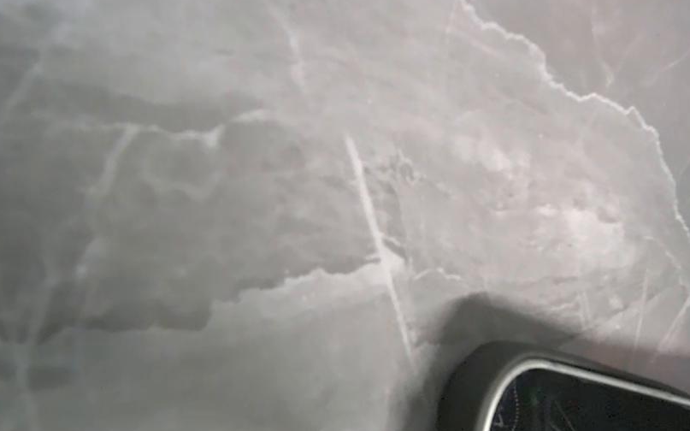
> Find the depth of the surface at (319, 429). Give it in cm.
9.9 centimetres from the camera.
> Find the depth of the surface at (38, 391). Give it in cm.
7.8 centimetres from the camera.
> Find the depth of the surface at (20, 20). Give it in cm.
8.0 centimetres from the camera.
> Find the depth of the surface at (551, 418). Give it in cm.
11.6 centimetres from the camera.
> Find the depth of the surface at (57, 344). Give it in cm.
7.9 centimetres from the camera.
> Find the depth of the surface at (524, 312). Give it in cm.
12.7 centimetres from the camera.
